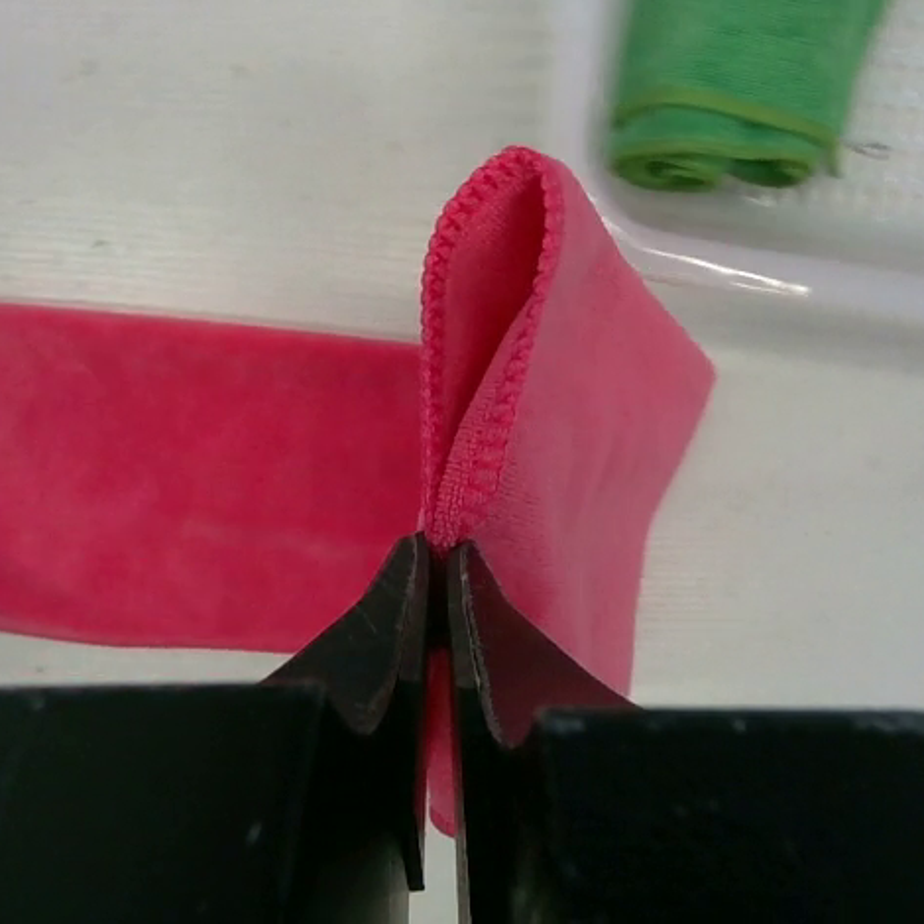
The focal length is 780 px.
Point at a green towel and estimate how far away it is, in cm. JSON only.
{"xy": [738, 69], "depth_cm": 23.8}
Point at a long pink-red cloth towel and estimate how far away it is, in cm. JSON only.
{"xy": [91, 476], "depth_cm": 32.1}
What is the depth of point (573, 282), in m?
0.15
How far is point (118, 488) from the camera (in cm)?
32.2
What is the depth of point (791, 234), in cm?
31.5
